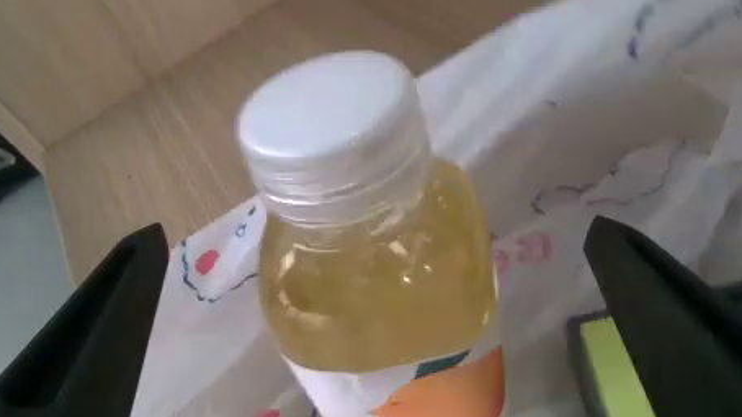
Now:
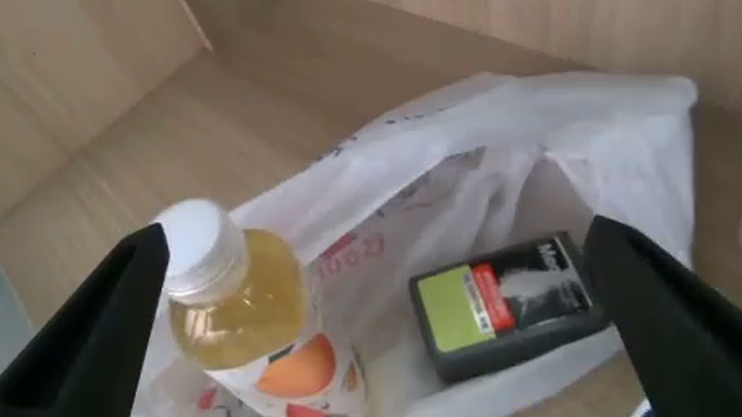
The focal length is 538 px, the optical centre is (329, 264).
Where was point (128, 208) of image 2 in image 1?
[202, 146]
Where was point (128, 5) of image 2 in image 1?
out of view
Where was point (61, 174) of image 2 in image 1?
[134, 98]
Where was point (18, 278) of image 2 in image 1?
[65, 212]
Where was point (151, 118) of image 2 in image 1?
[247, 46]
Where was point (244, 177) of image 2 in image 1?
hidden
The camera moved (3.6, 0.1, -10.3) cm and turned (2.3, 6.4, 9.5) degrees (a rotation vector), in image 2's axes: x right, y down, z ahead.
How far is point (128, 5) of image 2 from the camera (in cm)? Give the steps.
Match in image 1: out of view, so can't triangulate
Estimated depth ≈ 55.5 cm
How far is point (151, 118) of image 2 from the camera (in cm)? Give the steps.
Match in image 1: (247, 46)
Lens distortion: small
Without the rotation = (247, 46) rotated by (-2.3, -6.4, -9.5) degrees = (152, 87)
Shift in y = 87 - 118 = -31 px
Pixels from centre = 87 - 264 = -177 px
Depth = (focal length × move down - pixels from centre × move ahead) / shift = (538 × 0.1 - (-177) × (-10.3)) / (-31) = (53.8 - 1823.1) / (-31) = -1769.3 / (-31) = 57.1 cm
